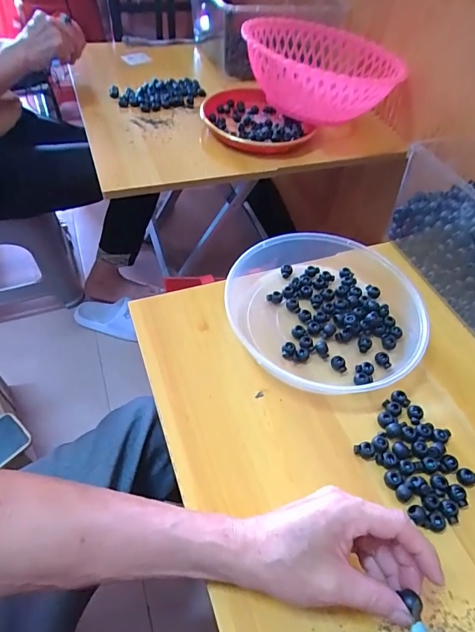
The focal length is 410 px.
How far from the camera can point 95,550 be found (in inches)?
11.41

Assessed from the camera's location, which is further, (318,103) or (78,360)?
(78,360)

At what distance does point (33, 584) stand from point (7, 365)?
903mm

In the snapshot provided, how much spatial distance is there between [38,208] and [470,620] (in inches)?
39.39

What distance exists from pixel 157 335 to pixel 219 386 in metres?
0.099

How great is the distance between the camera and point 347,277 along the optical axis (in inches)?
21.11

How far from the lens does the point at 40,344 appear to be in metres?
1.079

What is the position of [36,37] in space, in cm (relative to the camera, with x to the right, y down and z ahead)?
(-36.6, -50.9, 73.9)

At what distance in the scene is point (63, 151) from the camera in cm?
84.4

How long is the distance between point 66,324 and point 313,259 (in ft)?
2.566

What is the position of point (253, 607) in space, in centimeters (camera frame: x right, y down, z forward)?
(1.2, 22.6, 31.4)

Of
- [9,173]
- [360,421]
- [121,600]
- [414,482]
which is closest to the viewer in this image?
[414,482]

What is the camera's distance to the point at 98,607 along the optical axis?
681mm

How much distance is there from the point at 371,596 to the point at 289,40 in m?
0.979

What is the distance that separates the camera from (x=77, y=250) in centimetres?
134.8

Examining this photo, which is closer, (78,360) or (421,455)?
(421,455)

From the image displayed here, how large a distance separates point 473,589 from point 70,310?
1.033 metres

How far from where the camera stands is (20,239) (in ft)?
2.996

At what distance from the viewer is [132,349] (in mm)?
1079

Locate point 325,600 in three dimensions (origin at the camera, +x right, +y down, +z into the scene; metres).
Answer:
(0.059, 0.193, 0.275)

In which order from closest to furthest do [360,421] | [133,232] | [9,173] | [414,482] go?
[414,482] → [360,421] → [9,173] → [133,232]

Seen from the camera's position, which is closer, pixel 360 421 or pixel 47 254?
pixel 360 421

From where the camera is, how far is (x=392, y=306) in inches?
20.21
